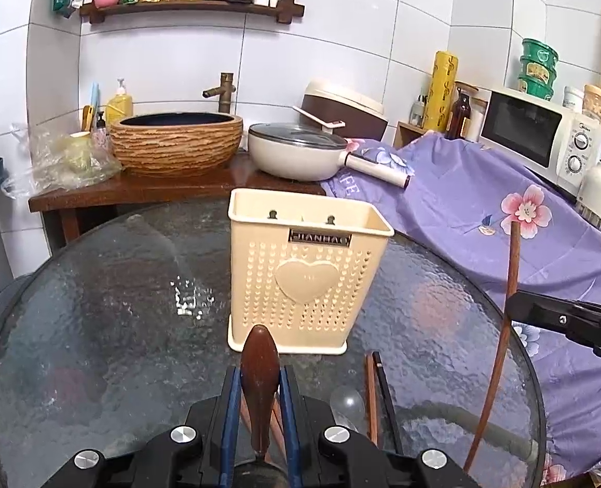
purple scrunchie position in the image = not visible
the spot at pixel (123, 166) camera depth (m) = 0.754
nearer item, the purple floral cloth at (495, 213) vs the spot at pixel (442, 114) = purple floral cloth at (495, 213)
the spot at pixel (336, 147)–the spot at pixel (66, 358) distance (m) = 0.761
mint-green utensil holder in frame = false
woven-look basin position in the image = (176, 140)
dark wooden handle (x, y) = (259, 385)
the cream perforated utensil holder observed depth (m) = 0.284
